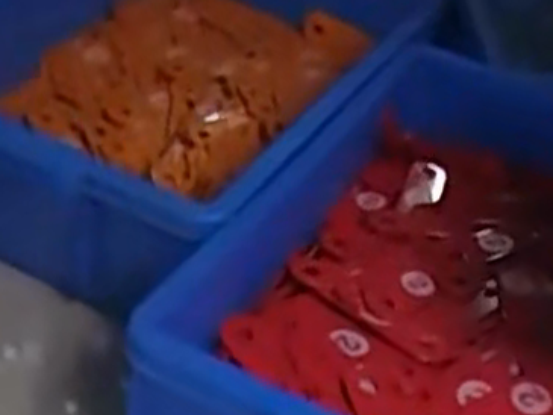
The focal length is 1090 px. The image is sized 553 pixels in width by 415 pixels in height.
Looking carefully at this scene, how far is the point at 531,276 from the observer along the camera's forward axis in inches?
23.47

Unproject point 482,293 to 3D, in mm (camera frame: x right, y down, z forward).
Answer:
(105, 43, 574)

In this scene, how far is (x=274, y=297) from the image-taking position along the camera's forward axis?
0.555 m

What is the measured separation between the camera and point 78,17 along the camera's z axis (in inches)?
30.12

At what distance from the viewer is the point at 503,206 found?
65.9 centimetres

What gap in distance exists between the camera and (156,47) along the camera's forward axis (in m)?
0.761

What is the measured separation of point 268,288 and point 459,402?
0.351ft

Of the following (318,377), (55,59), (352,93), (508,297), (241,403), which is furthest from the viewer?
(55,59)

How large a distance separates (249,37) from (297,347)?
1.086 feet

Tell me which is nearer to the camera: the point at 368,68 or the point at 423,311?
the point at 423,311

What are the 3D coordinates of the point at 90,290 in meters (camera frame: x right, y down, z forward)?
(-0.101, 0.045, 0.587)

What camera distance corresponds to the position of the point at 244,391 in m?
0.430

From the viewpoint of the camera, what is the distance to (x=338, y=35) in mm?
810

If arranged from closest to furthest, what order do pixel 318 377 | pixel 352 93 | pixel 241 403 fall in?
pixel 241 403, pixel 318 377, pixel 352 93

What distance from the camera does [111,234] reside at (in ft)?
1.804

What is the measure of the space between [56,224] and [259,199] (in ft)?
0.359

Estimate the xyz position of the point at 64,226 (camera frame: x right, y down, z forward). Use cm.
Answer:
(-11.1, 1.0, 56.3)

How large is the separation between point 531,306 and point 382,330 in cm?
8.3

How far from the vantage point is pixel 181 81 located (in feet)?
2.419

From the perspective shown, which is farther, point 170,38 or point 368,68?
point 170,38

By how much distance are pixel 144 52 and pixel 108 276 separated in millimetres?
235

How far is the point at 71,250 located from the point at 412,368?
0.186 m
